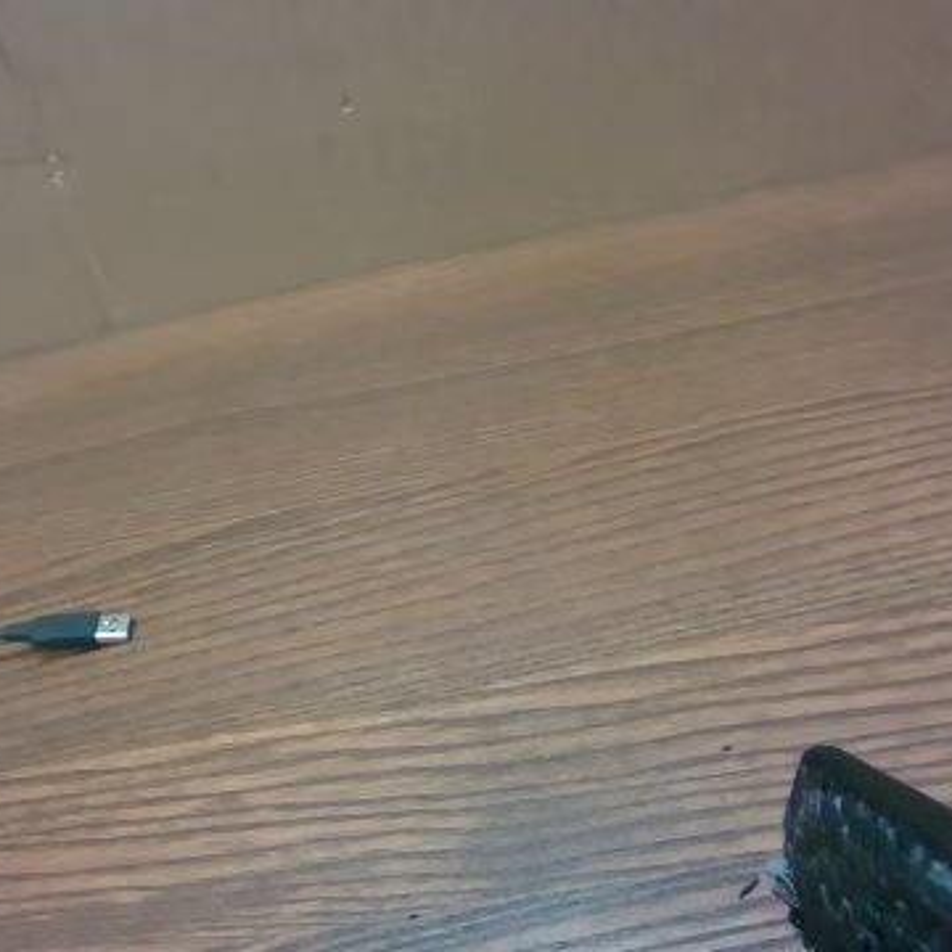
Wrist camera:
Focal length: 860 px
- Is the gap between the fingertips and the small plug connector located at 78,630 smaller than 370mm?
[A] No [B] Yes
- B
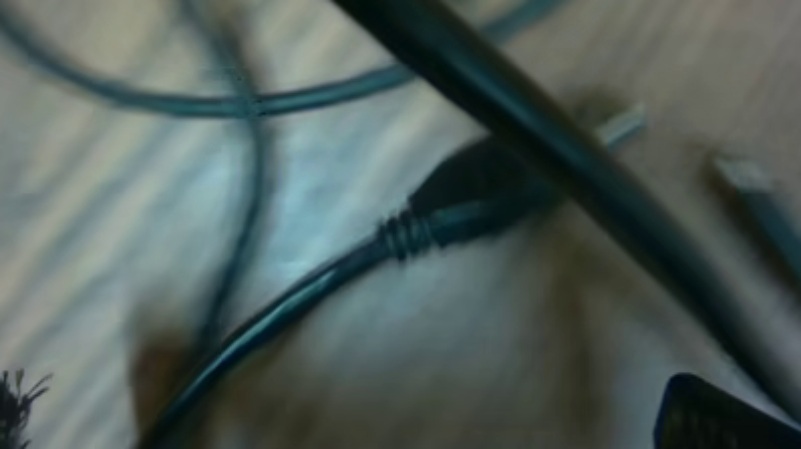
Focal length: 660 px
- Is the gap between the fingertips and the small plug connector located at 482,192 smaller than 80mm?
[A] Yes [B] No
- A
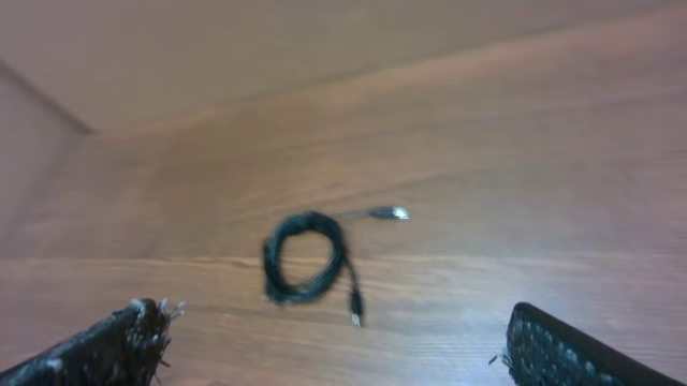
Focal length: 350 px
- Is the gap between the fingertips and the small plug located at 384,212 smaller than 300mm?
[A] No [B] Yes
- A
